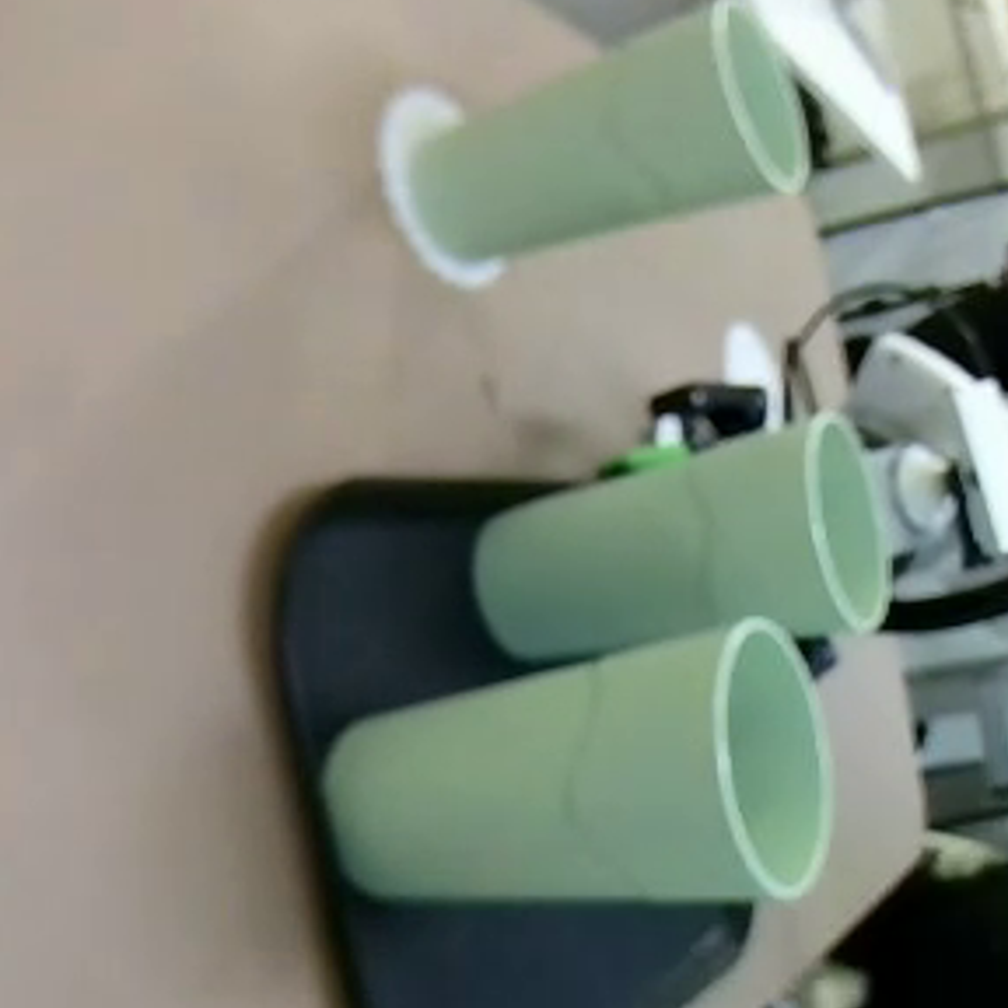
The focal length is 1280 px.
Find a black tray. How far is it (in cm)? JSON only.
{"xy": [491, 1006], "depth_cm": 50.5}
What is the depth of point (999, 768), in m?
2.538
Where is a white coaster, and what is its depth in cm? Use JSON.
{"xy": [414, 113], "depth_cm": 53.4}
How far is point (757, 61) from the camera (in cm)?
50.9
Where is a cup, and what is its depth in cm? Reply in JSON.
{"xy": [656, 775], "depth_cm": 36.5}
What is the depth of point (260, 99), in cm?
44.2
